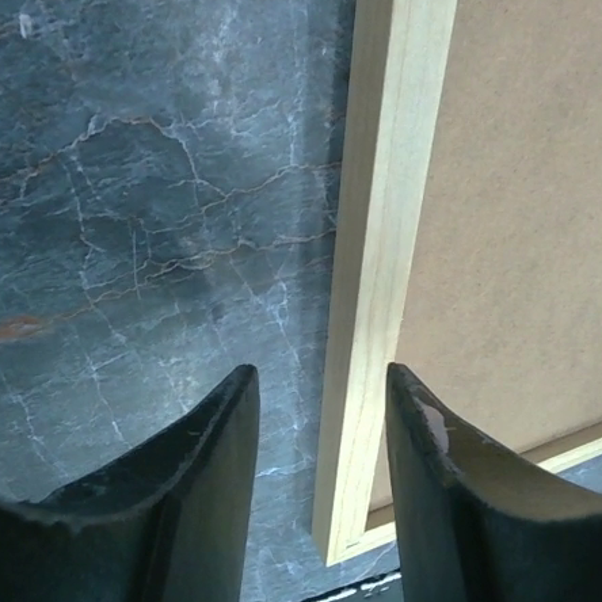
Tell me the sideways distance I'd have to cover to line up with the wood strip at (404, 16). right: 1.7 cm
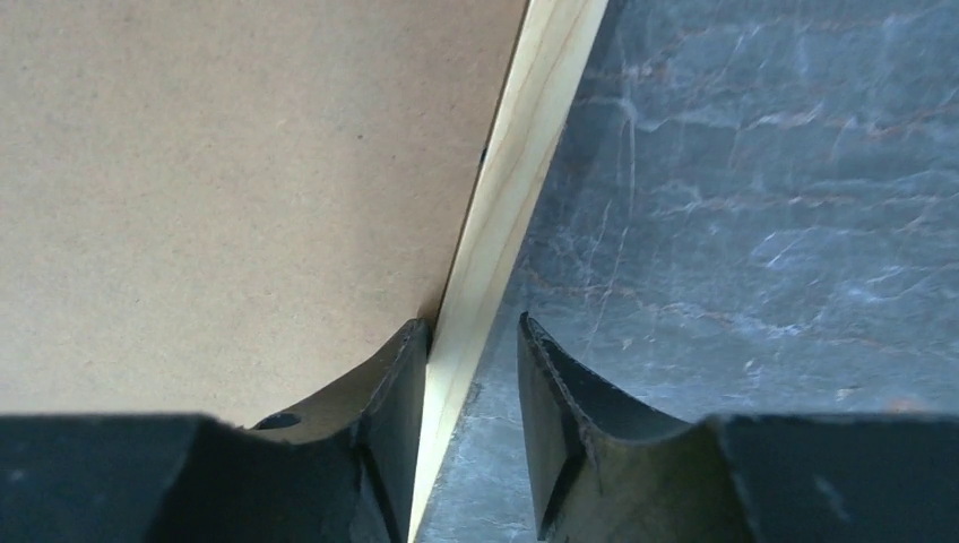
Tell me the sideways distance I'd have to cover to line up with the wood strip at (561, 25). right: 2.1 cm
